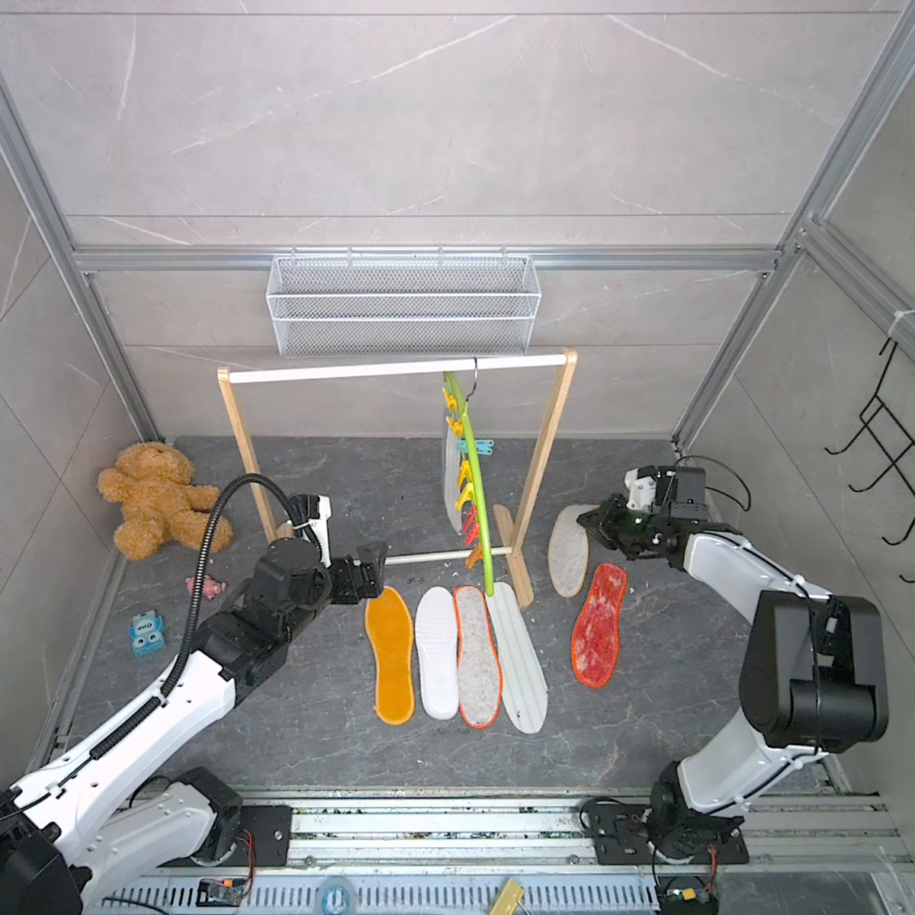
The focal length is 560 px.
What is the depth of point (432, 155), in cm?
82.6
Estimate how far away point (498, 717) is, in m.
0.852
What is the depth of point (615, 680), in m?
0.893
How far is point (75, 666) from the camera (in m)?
0.961
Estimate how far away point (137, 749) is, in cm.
46.2
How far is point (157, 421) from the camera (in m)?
1.222
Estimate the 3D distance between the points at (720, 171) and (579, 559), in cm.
63.2
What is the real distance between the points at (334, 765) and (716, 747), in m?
0.501
